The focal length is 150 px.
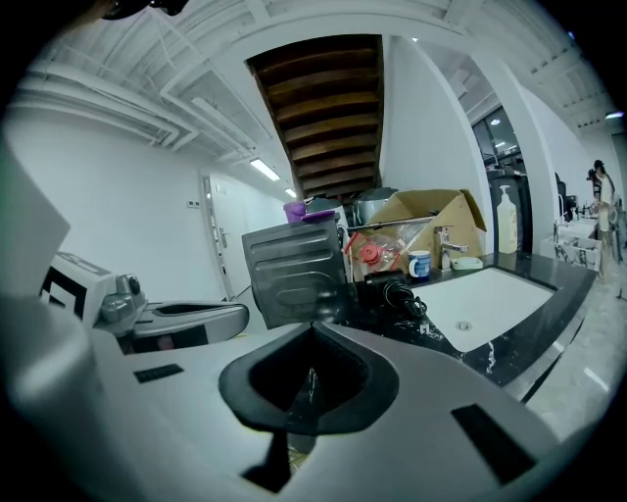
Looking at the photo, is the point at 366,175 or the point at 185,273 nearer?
the point at 185,273

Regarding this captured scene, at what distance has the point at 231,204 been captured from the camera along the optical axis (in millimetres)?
2452

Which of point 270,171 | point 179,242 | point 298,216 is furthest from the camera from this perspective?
point 270,171

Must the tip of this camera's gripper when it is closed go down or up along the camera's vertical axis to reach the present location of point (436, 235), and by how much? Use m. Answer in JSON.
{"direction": "up", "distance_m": 0.106}

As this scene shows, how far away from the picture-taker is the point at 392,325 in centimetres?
28.5

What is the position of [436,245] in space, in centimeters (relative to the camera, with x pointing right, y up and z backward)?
(48.6, 1.6, -47.7)

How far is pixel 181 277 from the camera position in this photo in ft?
4.527

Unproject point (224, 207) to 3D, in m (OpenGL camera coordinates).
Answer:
(-1.484, 0.719, -2.247)

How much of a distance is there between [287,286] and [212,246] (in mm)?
1829

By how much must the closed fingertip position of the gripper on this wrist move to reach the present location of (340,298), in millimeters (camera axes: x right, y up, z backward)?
(100, -108, -359)

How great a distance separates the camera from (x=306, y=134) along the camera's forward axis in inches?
59.09

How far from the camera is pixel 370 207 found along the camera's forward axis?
1505 mm

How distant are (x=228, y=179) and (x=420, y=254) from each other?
3.059 metres

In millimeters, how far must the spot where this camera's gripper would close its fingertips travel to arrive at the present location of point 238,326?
73

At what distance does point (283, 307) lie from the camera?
0.772 metres

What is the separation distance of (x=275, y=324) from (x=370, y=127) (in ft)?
7.491

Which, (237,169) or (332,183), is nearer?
(332,183)

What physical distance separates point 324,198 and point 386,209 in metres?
0.653

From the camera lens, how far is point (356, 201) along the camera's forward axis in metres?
1.661

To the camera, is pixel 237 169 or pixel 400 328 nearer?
pixel 400 328

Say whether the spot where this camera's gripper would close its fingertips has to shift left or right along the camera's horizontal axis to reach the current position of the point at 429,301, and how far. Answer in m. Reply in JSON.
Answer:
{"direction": "right", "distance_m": 0.329}

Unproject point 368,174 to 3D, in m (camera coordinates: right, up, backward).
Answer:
(0.908, 1.212, -2.130)

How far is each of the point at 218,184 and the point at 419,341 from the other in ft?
9.441

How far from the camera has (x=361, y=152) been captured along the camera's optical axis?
1857 mm

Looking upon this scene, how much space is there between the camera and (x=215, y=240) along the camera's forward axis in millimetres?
2005

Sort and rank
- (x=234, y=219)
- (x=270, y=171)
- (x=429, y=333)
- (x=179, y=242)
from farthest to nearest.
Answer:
1. (x=270, y=171)
2. (x=234, y=219)
3. (x=179, y=242)
4. (x=429, y=333)

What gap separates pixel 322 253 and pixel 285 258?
0.187m
